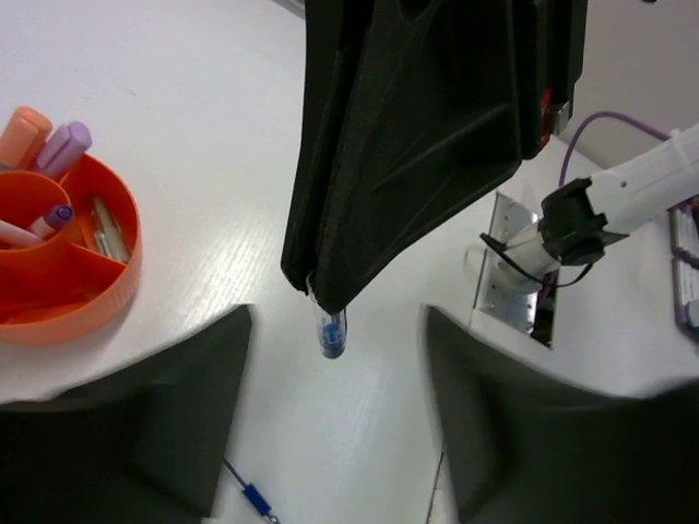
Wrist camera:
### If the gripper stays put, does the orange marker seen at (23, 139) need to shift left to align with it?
No

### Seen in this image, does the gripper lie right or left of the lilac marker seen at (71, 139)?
Right

